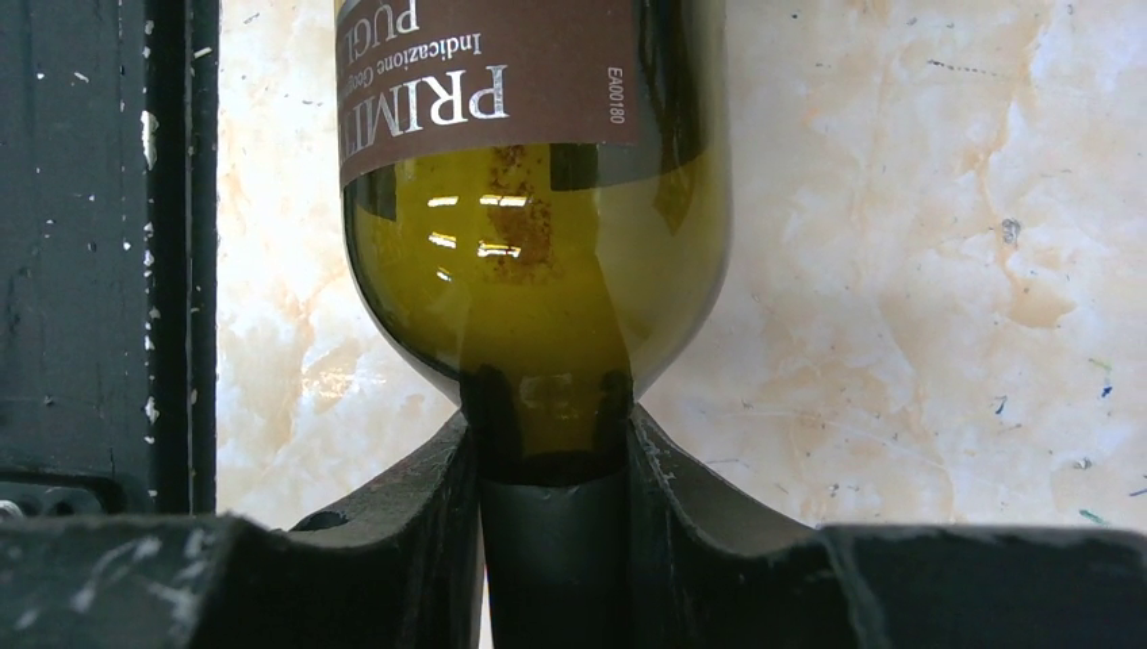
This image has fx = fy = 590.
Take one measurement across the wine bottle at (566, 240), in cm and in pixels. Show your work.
Actual size ≈ 6.5 cm
Opposite edges: (346, 246), (727, 236)
Size in pixels = √((727 - 346)² + (246 - 236)²) = 381 px
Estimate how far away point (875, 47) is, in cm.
18.2
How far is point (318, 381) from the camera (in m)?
0.206
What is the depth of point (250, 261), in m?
0.201
